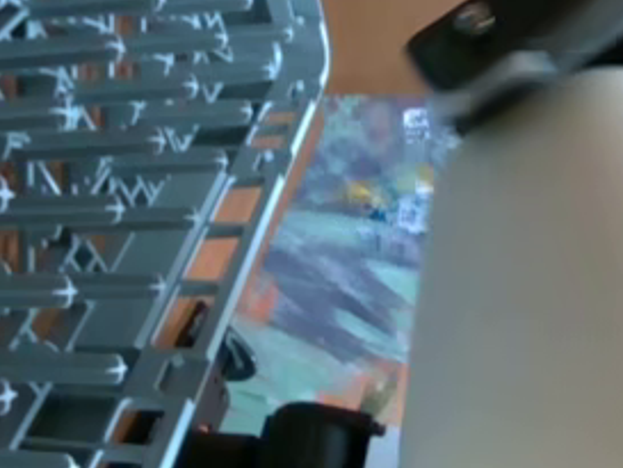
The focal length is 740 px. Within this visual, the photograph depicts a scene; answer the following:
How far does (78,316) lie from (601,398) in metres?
0.40

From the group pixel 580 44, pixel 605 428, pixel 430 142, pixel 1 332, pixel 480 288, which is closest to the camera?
pixel 605 428

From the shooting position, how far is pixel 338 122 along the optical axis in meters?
0.94

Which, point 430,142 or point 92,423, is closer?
point 92,423

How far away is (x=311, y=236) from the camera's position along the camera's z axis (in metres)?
1.06

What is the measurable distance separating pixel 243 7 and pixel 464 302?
1.445 ft

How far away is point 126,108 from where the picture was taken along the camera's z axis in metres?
0.48

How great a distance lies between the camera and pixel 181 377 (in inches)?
15.83

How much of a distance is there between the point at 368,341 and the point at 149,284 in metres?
0.75

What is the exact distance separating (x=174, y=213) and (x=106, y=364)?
130 millimetres

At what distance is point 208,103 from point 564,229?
0.45 m

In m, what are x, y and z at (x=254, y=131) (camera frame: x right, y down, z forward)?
(-0.039, -0.073, 0.546)

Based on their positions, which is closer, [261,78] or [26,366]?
[26,366]

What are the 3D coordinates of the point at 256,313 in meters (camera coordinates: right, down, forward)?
(-0.081, 0.124, 1.159)

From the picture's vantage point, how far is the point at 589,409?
0.07 meters

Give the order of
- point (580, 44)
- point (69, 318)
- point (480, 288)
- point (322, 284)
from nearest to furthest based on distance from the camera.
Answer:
point (480, 288) → point (580, 44) → point (69, 318) → point (322, 284)

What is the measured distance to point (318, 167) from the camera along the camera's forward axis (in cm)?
99.1

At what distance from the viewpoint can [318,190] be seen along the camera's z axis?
101.4cm

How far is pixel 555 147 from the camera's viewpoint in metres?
0.11

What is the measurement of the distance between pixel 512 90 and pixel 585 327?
0.231ft

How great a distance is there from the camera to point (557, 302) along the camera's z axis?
0.268 feet

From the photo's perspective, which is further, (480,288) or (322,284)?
(322,284)

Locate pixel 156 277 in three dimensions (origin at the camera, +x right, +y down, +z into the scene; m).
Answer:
(-0.085, 0.025, 0.424)
